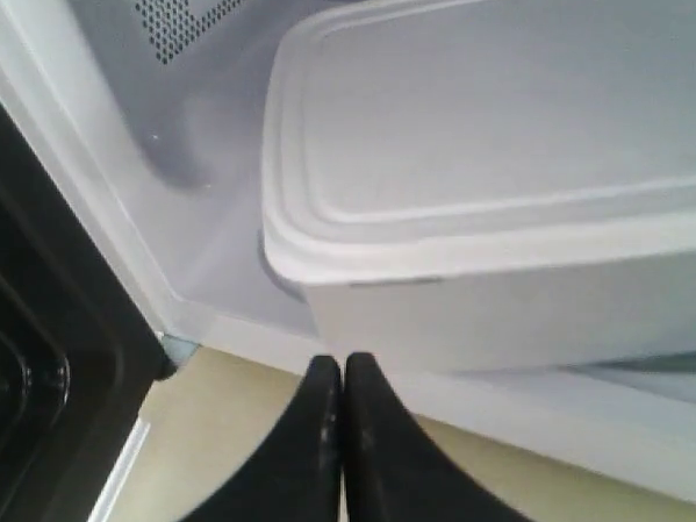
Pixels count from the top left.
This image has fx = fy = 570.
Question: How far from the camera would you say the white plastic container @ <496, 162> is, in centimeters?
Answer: About 15.2 cm.

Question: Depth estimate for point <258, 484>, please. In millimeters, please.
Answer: About 73 mm.

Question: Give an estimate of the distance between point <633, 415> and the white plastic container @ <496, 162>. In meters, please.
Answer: About 0.087 m.

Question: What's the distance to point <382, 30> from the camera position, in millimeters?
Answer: About 218 mm.

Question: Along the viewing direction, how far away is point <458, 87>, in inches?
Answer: About 7.1 in.

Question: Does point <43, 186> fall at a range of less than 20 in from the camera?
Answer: Yes.

